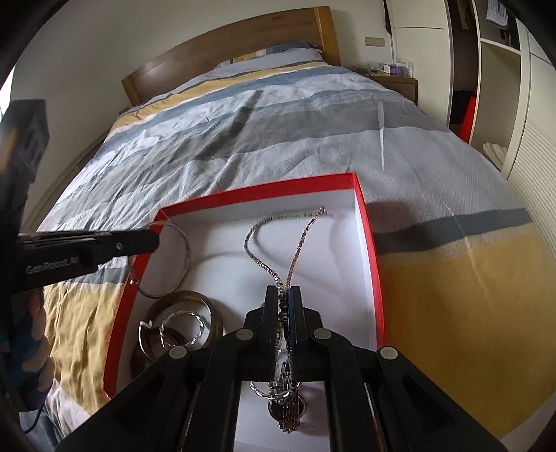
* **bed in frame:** 1
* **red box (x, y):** <368, 226>
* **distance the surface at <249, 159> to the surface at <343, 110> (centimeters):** 20.9
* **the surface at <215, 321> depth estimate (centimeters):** 14.7
